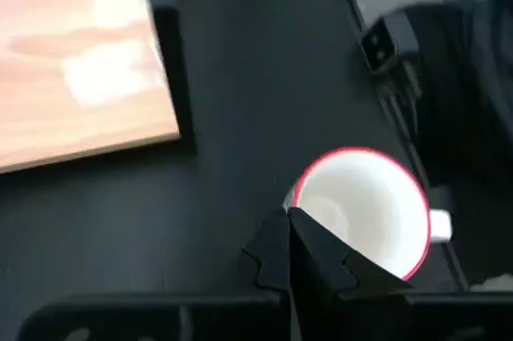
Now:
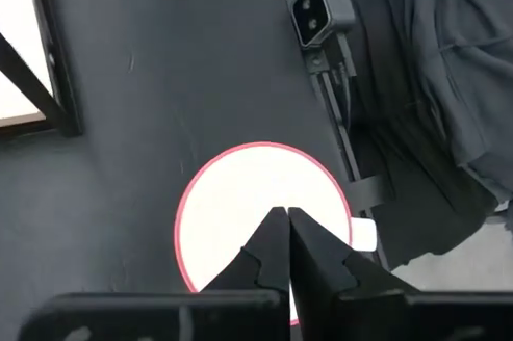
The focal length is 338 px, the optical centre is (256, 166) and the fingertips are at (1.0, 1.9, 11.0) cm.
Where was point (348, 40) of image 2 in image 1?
[413, 67]
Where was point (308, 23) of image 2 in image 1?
[376, 54]
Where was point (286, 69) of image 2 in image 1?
[357, 95]
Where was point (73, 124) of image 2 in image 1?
[191, 145]
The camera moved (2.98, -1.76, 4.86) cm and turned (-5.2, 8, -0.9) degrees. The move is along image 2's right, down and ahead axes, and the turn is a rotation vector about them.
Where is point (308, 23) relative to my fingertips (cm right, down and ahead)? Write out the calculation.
In image 1: (376, 54)
Lens distortion: small
Corrected for the turn = (376, 54) rotated by (5.2, -8, 0.9) degrees = (330, 26)
Parallax in x = 330 - 308 = 22 px
Pixels from centre = 330 - 256 = 74 px
Depth = (focal length × move right - pixels from centre × move ahead) / parallax = (338 × 2.98 - 74 × 4.86) / 22 = (1007.24 - 359.64) / 22 = 647.6 / 22 = 29.4 cm
Right of the camera = (x - centre x) × depth / focal length = (308 - 256) × 29.4 / 338 = 4.5 cm
Down from the camera = (y - centre y) × depth / focal length = (23 - 166) × 29.4 / 338 = -12.4 cm
From the fingertips = (right, down, depth) - fingertips = (4.5, -12.4, 29.4) - (1.0, 1.9, 11.0) = (3.5, -14.3, 18.4) cm
Is that point where the fingertips would close? no
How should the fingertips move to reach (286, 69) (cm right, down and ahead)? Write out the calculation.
In image 1: (357, 95)
Lens distortion: small
Corrected for the turn = (357, 95) rotated by (5.2, -8, 0.9) degrees = (310, 66)
Parallax in x = 310 - 286 = 24 px
Pixels from centre = 310 - 256 = 54 px
Depth = (focal length × move right - pixels from centre × move ahead) / parallax = (338 × 2.98 - 54 × 4.86) / 24 = (1007.24 - 262.44) / 24 = 744.8 / 24 = 31.0 cm
Right of the camera = (x - centre x) × depth / focal length = (286 - 256) × 31.0 / 338 = 2.8 cm
Down from the camera = (y - centre y) × depth / focal length = (69 - 166) × 31.0 / 338 = -8.9 cm
From the fingertips = (right, down, depth) - fingertips = (2.8, -8.9, 31.0) - (1.0, 1.9, 11.0) = (1.8, -10.8, 20.0) cm
Is that point where the fingertips would close? no
